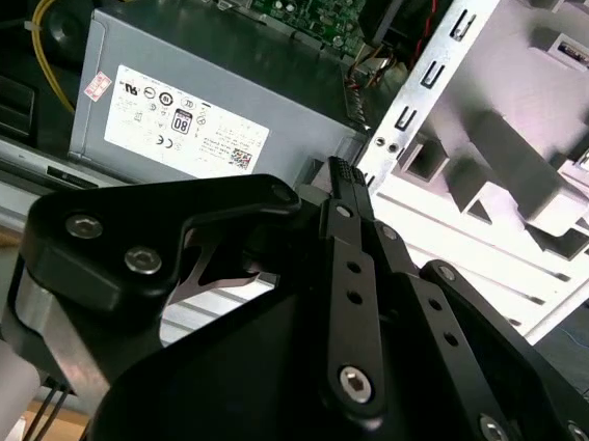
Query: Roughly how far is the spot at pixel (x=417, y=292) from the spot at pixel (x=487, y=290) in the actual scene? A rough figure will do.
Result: Close to 42 centimeters.
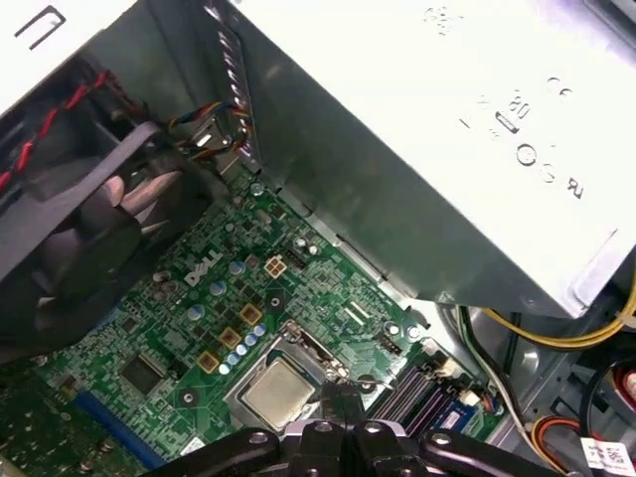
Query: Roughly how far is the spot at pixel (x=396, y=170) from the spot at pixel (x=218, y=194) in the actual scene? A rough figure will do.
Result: Close to 15 centimeters.
